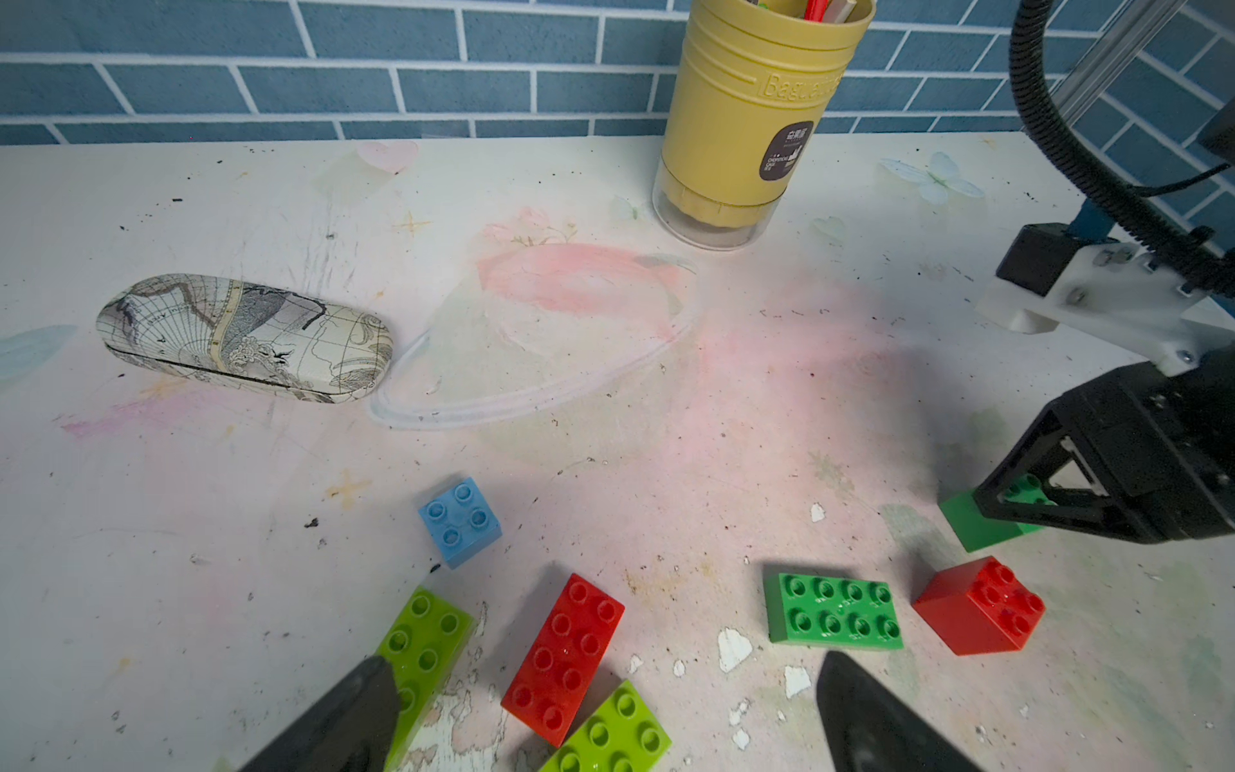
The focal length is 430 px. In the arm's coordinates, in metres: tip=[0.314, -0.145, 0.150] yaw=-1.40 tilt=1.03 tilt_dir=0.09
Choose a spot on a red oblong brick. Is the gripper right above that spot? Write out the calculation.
Red oblong brick: at (564, 658)
Spot straight below the gripper: (567, 679)
Offset right in the picture ≈ -0.002 m
Offset up in the picture ≈ 0.008 m
Picture right, in the arm's axes = (cos(yaw), sin(yaw)) = (cos(-1.40), sin(-1.40)) = (0.170, -0.985)
Picture up, in the arm's axes = (-sin(yaw), cos(yaw)) = (0.985, 0.170)
Move = offset right * picture right + offset up * picture up = -0.002 * (0.170, -0.985) + 0.008 * (0.985, 0.170) = (0.008, 0.003) m
Target = tip + move = (0.314, -0.145) + (0.008, 0.003) = (0.322, -0.142) m
Distance to move = sqrt(0.008^2 + 0.003^2) = 0.009 m
Lined up (within 0.02 m)? 0.009 < 0.02, so yes
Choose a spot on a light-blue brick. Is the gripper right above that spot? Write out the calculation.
Light-blue brick: at (458, 522)
Spot straight below the gripper: (567, 679)
Offset right in the picture ≈ -0.060 m
Offset up in the picture ≈ 0.068 m
Picture right, in the arm's axes = (cos(yaw), sin(yaw)) = (cos(-1.40), sin(-1.40)) = (0.170, -0.985)
Picture up, in the arm's axes = (-sin(yaw), cos(yaw)) = (0.985, 0.170)
Move = offset right * picture right + offset up * picture up = -0.060 * (0.170, -0.985) + 0.068 * (0.985, 0.170) = (0.057, 0.071) m
Target = tip + move = (0.314, -0.145) + (0.057, 0.071) = (0.371, -0.074) m
Distance to move = sqrt(0.057^2 + 0.071^2) = 0.091 m
Lined up (within 0.02 m)? 0.091 >= 0.02, so no
